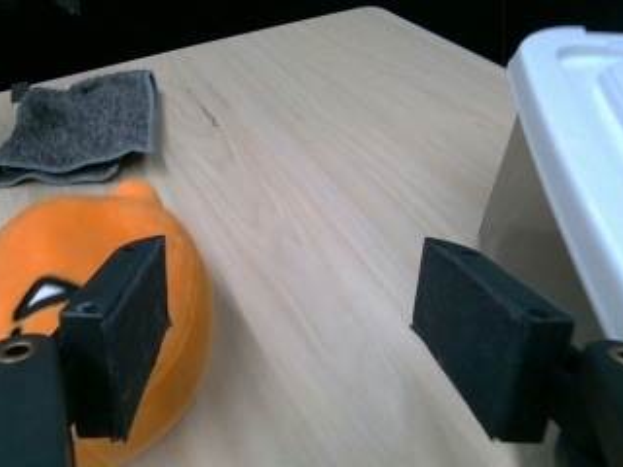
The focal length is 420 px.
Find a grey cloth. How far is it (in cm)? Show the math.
Location: (82, 123)
Edges: (10, 137), (151, 121)
Span in pixels = √((151 - 10)² + (137 - 121)²) = 142 px
Real span ≈ 13.4 cm
Distance from the camera = focal length · real span / span in pixels = 420 · 13.4 / 142 = 39.6 cm
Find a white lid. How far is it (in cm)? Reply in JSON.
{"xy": [585, 74], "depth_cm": 20.7}
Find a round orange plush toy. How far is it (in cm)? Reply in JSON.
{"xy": [63, 236], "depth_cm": 18.4}
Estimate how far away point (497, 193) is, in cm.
26.8
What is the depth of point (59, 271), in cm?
17.0
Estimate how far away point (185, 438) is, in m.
0.22
